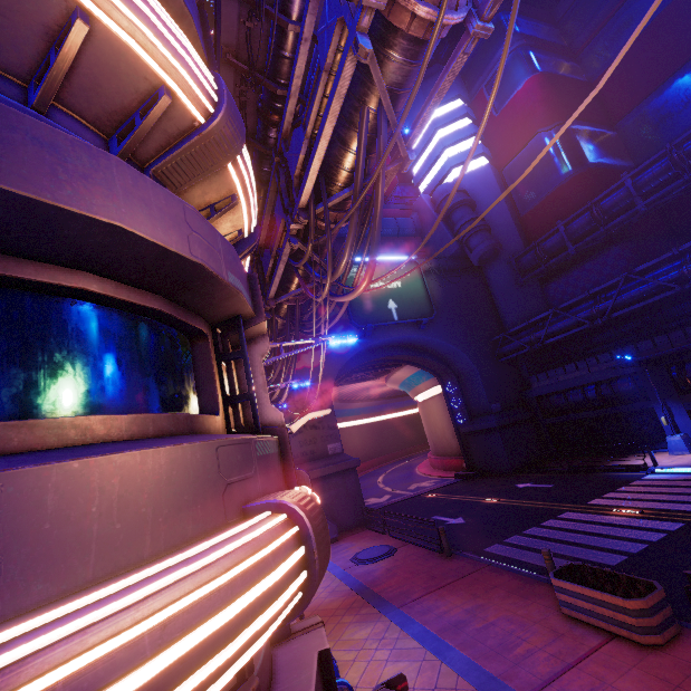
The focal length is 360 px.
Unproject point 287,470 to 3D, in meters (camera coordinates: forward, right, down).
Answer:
(4.45, -0.72, 1.56)

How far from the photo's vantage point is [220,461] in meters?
2.87

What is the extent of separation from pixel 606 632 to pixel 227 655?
9.62m

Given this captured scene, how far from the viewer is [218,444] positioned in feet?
9.53

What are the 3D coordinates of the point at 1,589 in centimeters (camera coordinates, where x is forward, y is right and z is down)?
(162, -156, 111)

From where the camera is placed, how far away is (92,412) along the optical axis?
280 centimetres

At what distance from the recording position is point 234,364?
5202 millimetres

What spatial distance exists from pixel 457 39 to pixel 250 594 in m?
81.7

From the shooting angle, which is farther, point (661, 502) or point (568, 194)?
point (568, 194)

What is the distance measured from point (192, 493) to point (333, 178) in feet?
25.5

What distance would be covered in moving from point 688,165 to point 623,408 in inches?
585

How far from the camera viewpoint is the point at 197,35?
5689mm

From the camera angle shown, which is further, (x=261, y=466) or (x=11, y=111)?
(x=261, y=466)

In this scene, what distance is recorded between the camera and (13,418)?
94.5 inches

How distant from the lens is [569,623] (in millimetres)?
8203

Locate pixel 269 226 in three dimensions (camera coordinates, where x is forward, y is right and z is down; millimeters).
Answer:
(15036, -3190, -5031)

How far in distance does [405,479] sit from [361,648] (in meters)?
30.9

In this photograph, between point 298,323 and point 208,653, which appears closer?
point 208,653

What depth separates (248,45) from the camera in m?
8.94

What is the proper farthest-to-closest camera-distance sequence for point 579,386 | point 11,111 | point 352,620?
point 579,386
point 352,620
point 11,111

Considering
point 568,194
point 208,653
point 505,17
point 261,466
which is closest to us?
point 208,653

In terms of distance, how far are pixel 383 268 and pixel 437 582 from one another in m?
22.5

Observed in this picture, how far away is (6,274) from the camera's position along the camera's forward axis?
97.8 inches
